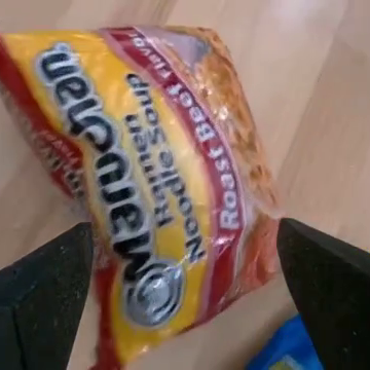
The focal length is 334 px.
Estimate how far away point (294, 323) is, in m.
0.164
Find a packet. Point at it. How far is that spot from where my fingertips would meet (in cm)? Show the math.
Where the fingertips would meet: pixel (182, 242), depth ≈ 10.9 cm
Packet: pixel (153, 185), depth ≈ 10.8 cm
Ahead = object depth − fingertip depth = 10.8 − 10.9 = -0.1 cm
Right of the fingertips ≈ -0.9 cm
Down from the fingertips ≈ -1.8 cm
Distance = √(ahead² + right² + down²) = √((-0.1)² + (-0.9)² + (-1.8)²) = 2.0 cm
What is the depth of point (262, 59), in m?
0.190
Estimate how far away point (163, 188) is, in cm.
11.0
